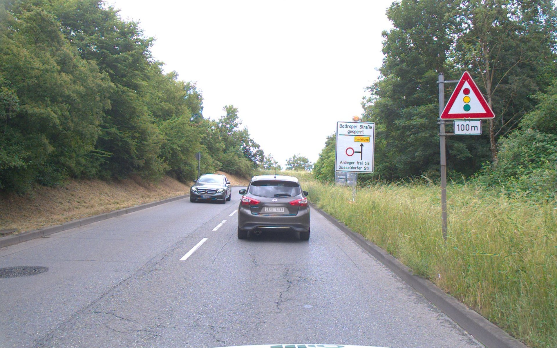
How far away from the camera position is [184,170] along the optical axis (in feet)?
128

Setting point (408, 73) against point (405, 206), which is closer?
point (405, 206)

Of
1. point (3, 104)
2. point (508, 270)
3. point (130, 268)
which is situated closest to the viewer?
point (508, 270)

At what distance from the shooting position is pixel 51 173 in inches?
682

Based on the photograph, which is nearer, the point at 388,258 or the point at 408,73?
the point at 388,258

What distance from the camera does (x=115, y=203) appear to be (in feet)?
65.3

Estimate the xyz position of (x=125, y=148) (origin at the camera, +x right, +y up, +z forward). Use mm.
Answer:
(-7725, 1063, 22914)

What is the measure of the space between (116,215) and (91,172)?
574 cm

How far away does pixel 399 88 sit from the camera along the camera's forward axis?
92.2 feet

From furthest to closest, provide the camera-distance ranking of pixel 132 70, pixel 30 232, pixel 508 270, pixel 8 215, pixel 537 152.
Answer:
pixel 132 70 > pixel 537 152 > pixel 8 215 > pixel 30 232 > pixel 508 270

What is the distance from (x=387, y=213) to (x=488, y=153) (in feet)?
59.9

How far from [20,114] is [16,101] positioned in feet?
7.87

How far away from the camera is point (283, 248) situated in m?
9.96

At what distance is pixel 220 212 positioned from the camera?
1880 centimetres

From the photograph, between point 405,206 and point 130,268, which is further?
point 405,206

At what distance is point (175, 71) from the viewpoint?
34922 millimetres

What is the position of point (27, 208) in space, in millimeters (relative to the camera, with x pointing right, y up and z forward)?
(-7614, -1046, 13932)

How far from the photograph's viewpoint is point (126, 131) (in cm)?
2311

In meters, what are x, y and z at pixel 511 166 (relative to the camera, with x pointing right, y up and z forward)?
(9.03, 0.17, 18.54)

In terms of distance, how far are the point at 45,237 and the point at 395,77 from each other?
23833 millimetres

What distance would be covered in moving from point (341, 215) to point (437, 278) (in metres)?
9.01

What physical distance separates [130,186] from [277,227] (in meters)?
16.8

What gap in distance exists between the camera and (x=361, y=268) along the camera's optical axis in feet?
26.6
